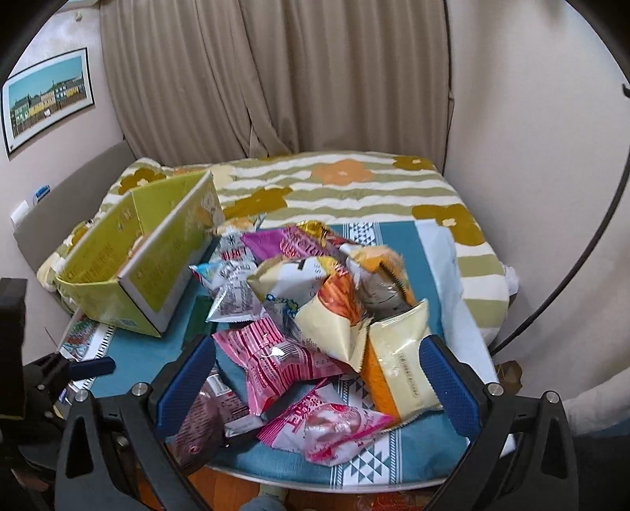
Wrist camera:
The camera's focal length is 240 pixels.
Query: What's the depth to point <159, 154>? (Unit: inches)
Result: The depth is 51.5 in.
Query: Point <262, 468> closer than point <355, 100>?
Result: Yes.
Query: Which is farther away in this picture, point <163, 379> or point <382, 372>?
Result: Point <382, 372> lies farther out.
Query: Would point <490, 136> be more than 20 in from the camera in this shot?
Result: Yes.
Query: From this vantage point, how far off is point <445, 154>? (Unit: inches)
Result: It's about 46.0 in away.
